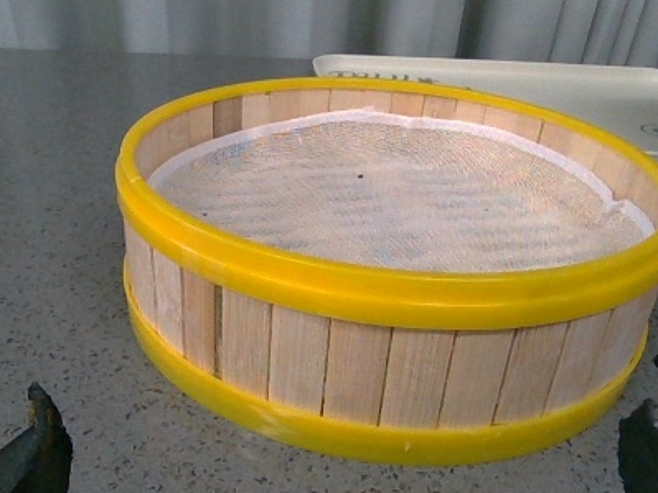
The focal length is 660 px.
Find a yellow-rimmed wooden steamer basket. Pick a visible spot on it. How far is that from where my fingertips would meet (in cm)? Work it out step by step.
Where the fingertips would meet: pixel (337, 438), depth ≈ 10.2 cm
Yellow-rimmed wooden steamer basket: pixel (370, 363), depth ≈ 18.7 cm
Ahead = object depth - fingertip depth = 18.7 - 10.2 = 8.5 cm
Right of the fingertips ≈ 1.7 cm
Down from the fingertips ≈ -0.3 cm
Straight-line distance = √(ahead² + right² + down²) = √(8.5² + 1.7² + (-0.3)²) = 8.7 cm
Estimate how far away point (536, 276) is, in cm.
18.0
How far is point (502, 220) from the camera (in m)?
0.300
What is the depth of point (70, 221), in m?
0.344
